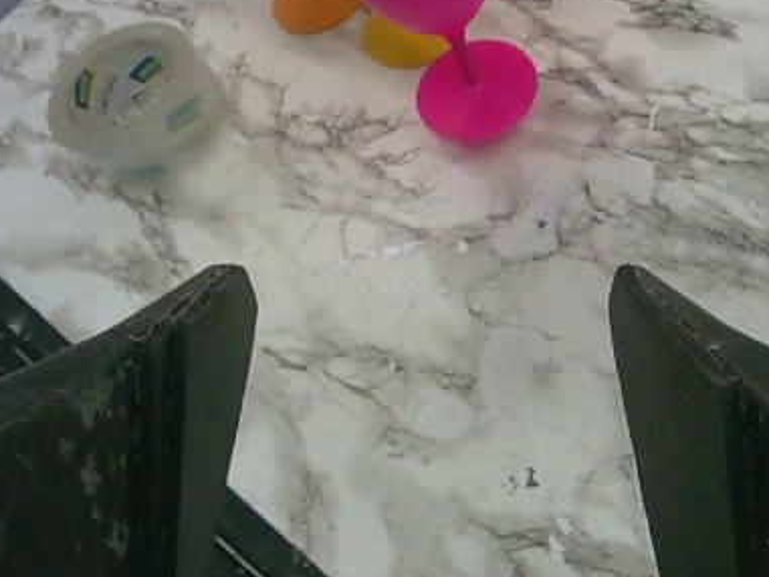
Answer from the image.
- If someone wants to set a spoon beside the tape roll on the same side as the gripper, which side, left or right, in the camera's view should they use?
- right
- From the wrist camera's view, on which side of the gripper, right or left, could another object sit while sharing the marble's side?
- right
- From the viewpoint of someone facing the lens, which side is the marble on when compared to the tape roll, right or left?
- left
